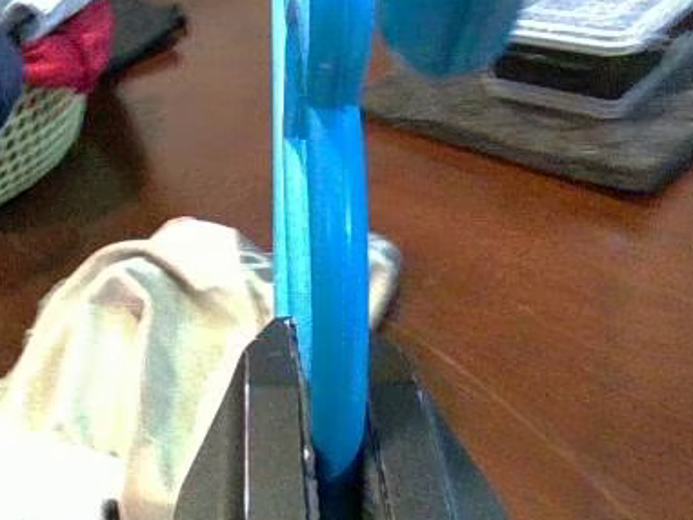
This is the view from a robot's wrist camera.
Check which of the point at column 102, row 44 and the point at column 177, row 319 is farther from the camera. point at column 102, row 44
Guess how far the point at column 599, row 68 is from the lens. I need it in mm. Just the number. 433
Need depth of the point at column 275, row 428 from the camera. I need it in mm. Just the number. 79
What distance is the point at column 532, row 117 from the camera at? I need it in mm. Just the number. 452
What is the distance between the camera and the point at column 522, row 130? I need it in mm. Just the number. 442
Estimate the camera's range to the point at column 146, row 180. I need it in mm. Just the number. 479
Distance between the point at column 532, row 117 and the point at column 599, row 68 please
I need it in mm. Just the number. 44
